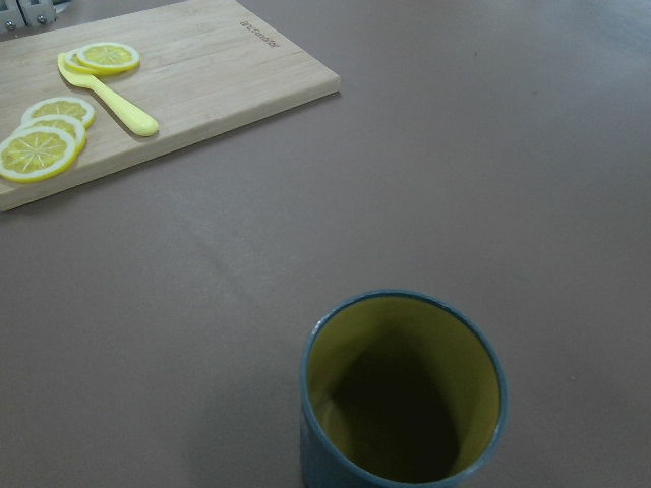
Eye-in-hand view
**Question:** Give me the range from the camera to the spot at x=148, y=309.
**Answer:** 31.1 centimetres

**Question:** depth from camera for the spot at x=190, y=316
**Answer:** 31.0 centimetres

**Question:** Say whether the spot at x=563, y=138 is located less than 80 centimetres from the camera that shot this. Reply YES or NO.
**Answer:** YES

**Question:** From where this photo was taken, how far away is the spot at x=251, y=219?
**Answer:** 37.1 centimetres

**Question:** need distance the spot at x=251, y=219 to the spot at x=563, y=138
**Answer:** 32.4 centimetres

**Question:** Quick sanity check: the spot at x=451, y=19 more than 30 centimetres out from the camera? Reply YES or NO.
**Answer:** YES

